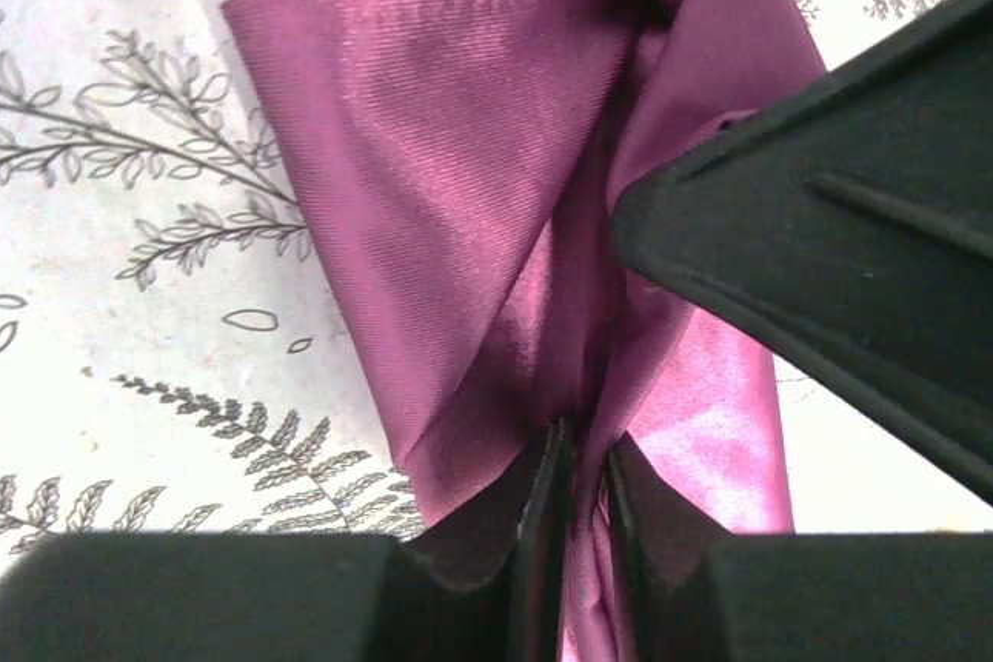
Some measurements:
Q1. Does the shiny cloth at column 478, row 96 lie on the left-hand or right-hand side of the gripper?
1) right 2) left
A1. 2) left

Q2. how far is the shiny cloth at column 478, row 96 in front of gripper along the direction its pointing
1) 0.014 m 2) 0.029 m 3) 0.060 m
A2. 2) 0.029 m

